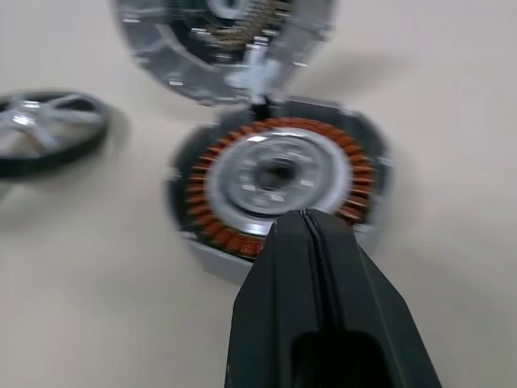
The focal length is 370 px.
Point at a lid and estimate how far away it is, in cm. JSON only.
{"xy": [223, 27], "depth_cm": 16.0}
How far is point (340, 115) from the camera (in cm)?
16.7
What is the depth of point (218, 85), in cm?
17.2
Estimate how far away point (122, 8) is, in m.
0.142
